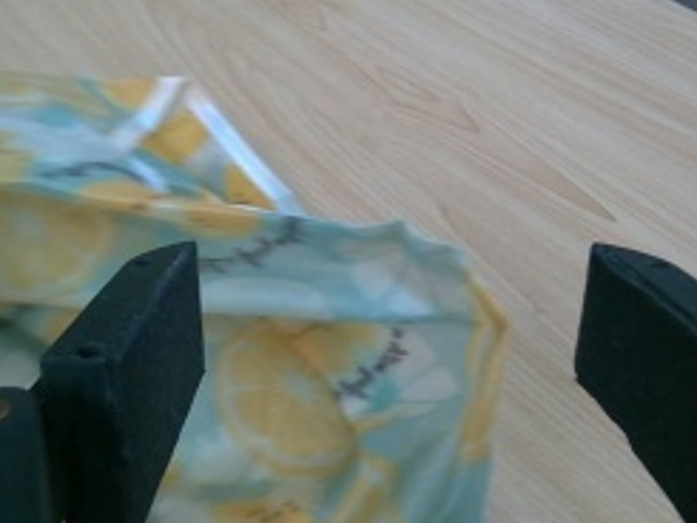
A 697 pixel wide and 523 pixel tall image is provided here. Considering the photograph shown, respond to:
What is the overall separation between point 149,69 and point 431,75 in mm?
136

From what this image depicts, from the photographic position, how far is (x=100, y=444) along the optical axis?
0.224 ft

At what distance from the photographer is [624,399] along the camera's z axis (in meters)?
0.089

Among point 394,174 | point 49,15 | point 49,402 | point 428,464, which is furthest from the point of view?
point 49,15

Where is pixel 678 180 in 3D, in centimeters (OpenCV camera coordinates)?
(15.0, -3.7, 28.2)

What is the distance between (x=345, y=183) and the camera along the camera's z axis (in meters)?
0.259

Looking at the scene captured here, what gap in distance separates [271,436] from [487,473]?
68 millimetres

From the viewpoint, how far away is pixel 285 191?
0.822ft

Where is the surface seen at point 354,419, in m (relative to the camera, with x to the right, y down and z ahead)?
(0.002, 0.049, 0.193)

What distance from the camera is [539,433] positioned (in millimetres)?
205

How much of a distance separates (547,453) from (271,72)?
206mm

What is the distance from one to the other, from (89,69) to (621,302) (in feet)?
0.879

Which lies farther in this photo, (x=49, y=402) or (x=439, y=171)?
(x=439, y=171)

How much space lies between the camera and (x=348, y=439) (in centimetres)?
19.2

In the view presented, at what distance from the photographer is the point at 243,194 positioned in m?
0.240

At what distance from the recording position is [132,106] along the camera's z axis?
249 mm

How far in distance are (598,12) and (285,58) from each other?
7.48 inches

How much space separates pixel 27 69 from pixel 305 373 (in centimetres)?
19.8

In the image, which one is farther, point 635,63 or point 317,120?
point 635,63

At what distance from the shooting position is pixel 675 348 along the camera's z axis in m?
0.078

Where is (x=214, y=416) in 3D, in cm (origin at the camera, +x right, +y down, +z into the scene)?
(-4.1, 4.7, 18.9)

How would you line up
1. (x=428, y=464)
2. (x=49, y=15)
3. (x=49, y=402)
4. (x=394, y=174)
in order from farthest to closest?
(x=49, y=15) → (x=394, y=174) → (x=428, y=464) → (x=49, y=402)

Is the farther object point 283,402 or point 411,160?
point 411,160
